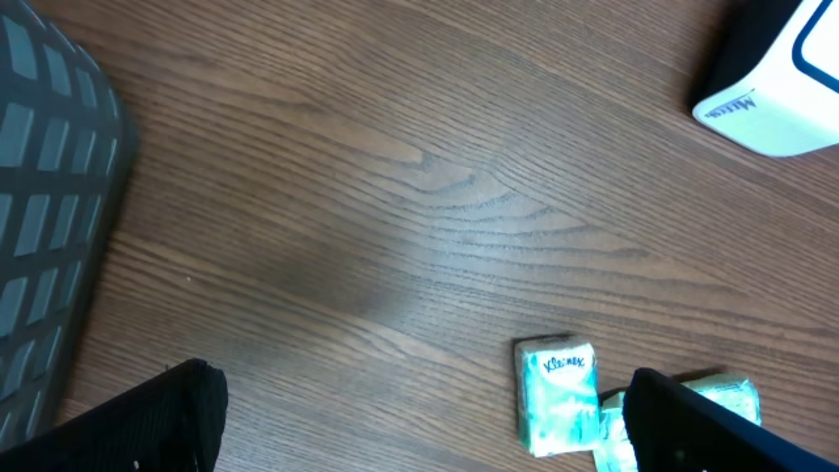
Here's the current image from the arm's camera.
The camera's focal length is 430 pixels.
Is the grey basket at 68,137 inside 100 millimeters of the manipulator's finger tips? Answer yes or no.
No

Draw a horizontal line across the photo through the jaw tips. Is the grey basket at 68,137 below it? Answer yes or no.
No

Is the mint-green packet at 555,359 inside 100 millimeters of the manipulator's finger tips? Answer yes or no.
No

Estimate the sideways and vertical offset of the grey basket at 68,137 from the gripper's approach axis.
Left 154 millimeters, then up 31 millimeters

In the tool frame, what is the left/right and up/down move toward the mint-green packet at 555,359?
Right 90 millimeters, then down 127 millimeters

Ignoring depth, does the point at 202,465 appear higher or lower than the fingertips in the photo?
Lower

